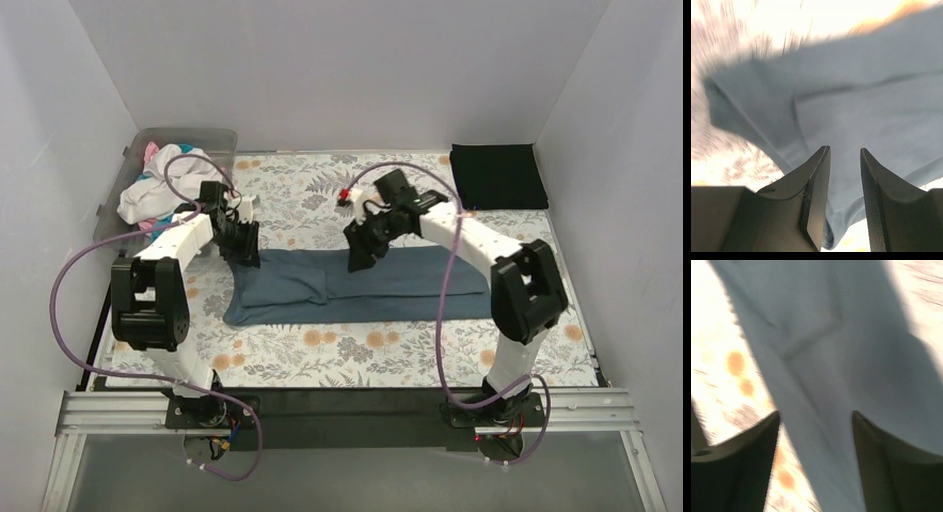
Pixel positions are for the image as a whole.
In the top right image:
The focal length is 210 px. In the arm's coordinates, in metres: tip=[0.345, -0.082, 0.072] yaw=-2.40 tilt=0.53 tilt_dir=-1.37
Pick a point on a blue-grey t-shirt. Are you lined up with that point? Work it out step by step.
Blue-grey t-shirt: at (908, 97)
Spot straight below the gripper: (829, 123)
Error right in the image ≈ 0.081 m
Error up in the image ≈ 0.018 m
Image right, in the arm's axes = (cos(yaw), sin(yaw)) = (cos(-2.40), sin(-2.40)) = (-0.737, -0.675)
Image up, in the arm's axes = (-sin(yaw), cos(yaw)) = (0.675, -0.737)
Move = error right × image right + error up × image up = 0.081 × (-0.737, -0.675) + 0.018 × (0.675, -0.737) = (-0.048, -0.068) m
Goal = tip + move = (0.345, -0.082) + (-0.048, -0.068) = (0.297, -0.150) m
Distance to move = √((-0.048)² + (-0.068)²) = 0.083 m
Lined up (within 0.02 m)? 0.083 ≥ 0.02, so no
